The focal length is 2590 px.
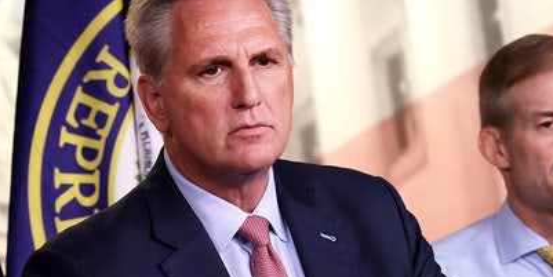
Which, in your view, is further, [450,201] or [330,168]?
[450,201]

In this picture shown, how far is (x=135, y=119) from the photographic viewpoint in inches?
268

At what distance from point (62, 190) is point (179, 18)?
286 centimetres

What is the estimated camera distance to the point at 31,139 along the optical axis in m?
6.66

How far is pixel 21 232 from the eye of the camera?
259 inches

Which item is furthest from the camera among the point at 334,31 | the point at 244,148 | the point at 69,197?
the point at 334,31

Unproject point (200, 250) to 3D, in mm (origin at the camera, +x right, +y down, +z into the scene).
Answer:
(-110, 162, 3759)

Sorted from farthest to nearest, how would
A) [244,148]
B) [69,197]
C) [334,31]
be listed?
[334,31]
[69,197]
[244,148]

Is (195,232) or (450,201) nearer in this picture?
(195,232)

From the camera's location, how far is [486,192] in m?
8.35

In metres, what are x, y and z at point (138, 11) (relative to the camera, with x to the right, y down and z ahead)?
(-0.21, -0.20, 4.00)

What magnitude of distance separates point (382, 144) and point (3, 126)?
4.21 feet

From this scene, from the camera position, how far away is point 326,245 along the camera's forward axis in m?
3.97

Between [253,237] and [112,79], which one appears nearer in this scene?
[253,237]

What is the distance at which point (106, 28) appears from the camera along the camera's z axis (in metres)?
6.81

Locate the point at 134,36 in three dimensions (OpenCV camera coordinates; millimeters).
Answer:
(-220, -158, 4019)

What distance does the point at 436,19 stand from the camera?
8.30 meters

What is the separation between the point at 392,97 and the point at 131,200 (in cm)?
435

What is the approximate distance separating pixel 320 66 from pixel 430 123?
428mm

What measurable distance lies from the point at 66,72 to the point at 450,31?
6.33 ft

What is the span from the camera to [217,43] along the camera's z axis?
3.79m

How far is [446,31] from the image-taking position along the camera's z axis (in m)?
8.30

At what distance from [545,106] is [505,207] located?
306mm
